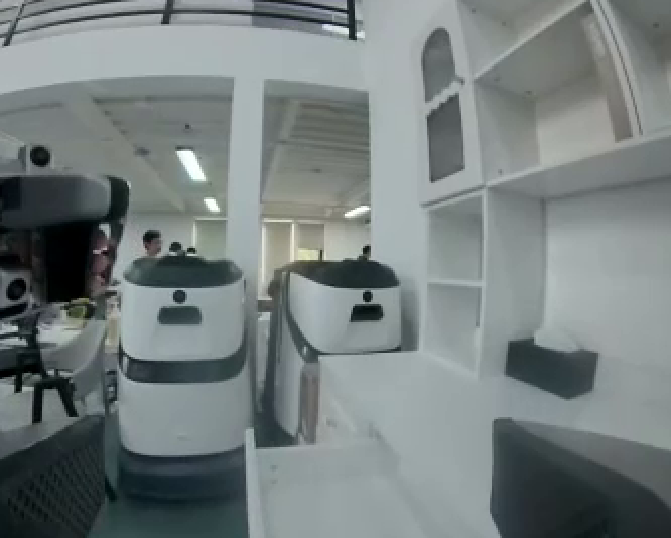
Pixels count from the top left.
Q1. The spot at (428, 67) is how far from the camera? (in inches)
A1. Approximately 37.2 in.

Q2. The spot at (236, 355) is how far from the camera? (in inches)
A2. Approximately 46.6 in.

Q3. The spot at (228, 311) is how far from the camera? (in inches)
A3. Approximately 46.1 in.

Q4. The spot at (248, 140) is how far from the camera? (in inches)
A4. Approximately 73.3 in.

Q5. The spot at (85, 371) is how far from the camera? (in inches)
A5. Approximately 35.5 in.

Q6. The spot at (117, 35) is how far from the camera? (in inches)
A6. Approximately 59.4 in.

